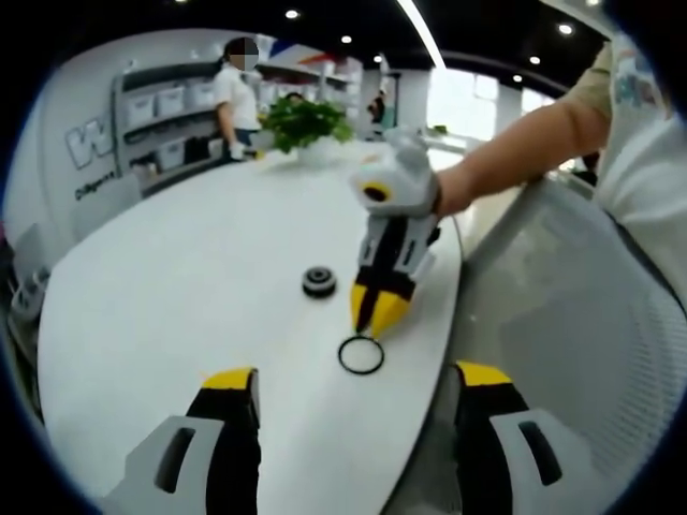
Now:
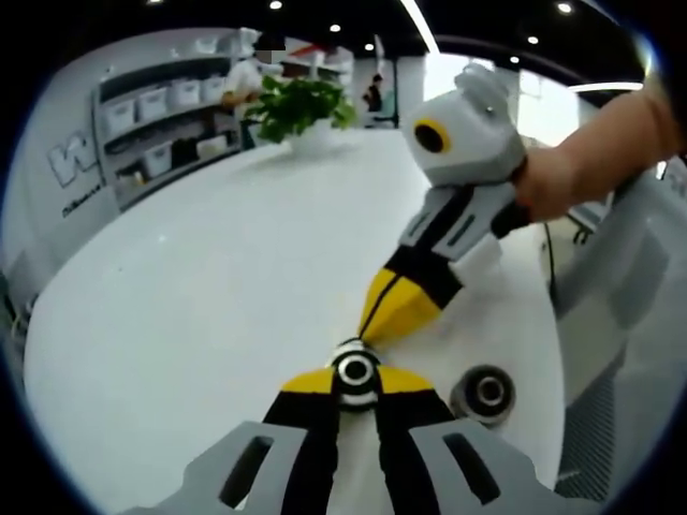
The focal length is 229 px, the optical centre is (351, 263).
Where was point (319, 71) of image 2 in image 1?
[328, 80]
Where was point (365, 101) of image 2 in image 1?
[370, 112]
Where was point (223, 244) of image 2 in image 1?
[249, 224]
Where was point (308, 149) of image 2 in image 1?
[311, 160]
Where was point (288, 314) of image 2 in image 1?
[290, 259]
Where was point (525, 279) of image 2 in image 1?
[443, 253]
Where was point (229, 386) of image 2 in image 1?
[254, 289]
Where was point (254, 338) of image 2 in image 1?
[271, 268]
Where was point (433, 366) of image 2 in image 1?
hidden
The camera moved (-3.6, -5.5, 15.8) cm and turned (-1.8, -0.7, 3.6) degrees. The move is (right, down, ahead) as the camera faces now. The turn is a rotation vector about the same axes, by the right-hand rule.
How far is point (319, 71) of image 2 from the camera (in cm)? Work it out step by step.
In image 1: (328, 80)
Lens distortion: too large to triangulate
Estimated depth ≈ 271.5 cm
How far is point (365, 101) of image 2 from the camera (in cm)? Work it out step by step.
In image 1: (370, 112)
Lens distortion: too large to triangulate
Estimated depth ≈ 376.3 cm
